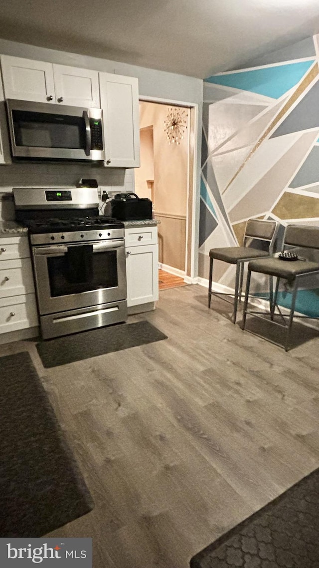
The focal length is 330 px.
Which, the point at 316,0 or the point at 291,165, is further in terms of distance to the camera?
the point at 291,165

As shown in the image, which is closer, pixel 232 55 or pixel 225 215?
pixel 232 55

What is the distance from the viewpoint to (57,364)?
92.7 inches

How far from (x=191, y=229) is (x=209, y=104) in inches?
55.8

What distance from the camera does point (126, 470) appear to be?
4.81ft

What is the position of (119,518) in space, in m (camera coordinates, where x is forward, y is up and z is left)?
(1.25, -0.89, 0.15)

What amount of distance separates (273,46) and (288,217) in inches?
57.8

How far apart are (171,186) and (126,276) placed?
78.8 inches

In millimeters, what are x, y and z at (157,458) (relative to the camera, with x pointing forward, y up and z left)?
(1530, -813, 10)

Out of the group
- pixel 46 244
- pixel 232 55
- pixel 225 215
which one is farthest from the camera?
pixel 225 215

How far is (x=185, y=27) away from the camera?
2516 mm

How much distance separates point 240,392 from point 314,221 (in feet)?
5.48

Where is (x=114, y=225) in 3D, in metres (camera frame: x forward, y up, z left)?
(2.81, 0.50, 0.38)

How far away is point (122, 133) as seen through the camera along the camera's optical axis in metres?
3.04

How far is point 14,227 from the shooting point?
8.21 feet

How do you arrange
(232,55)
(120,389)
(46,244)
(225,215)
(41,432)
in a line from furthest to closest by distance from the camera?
(225,215) > (232,55) > (46,244) > (120,389) > (41,432)

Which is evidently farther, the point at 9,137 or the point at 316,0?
the point at 9,137

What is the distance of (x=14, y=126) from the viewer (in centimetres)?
255

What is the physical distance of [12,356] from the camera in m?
2.48

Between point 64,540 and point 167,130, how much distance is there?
445 cm

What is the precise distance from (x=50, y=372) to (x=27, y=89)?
2181 mm

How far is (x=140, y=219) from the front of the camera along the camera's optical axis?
312cm

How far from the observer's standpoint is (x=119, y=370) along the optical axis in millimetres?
2273
